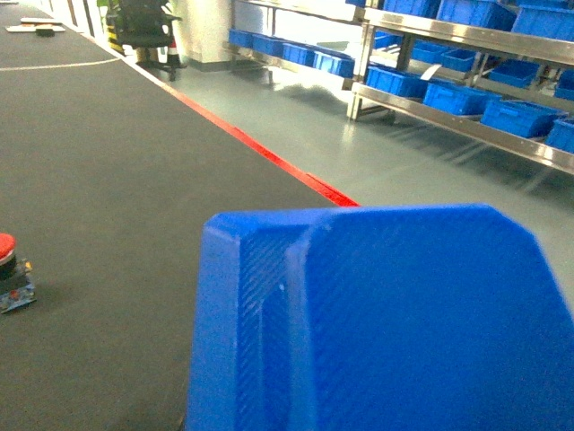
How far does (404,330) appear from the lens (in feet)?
0.226

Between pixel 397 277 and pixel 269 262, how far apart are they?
2.7cm

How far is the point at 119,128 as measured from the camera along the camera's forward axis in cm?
80.0

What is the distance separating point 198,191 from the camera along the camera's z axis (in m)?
0.610

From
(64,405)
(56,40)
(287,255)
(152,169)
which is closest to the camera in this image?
(287,255)

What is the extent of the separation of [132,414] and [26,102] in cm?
89.5

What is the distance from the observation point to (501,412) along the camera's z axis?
7.3 centimetres

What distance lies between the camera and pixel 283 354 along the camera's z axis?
6.5 cm

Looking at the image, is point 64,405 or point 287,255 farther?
point 64,405

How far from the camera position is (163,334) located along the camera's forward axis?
1.204 ft

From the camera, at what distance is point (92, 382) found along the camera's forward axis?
1.047ft

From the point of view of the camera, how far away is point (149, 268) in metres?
0.444

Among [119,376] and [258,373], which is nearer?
[258,373]

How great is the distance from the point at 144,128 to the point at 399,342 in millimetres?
853

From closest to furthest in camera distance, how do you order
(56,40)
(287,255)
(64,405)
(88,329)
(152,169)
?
(287,255), (64,405), (88,329), (152,169), (56,40)

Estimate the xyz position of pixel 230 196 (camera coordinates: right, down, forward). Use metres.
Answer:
(-0.107, -0.047, 0.605)

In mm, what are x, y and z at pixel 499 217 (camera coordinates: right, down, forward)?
(47, -2, 83)

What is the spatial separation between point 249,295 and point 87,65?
1386mm

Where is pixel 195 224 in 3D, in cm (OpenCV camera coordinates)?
(-14.6, 0.0, 52.8)

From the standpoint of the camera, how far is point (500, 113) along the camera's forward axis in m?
2.359

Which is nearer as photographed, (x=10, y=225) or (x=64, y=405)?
(x=64, y=405)

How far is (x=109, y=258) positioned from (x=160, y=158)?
29.9cm

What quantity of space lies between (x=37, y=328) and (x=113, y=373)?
3.97 inches
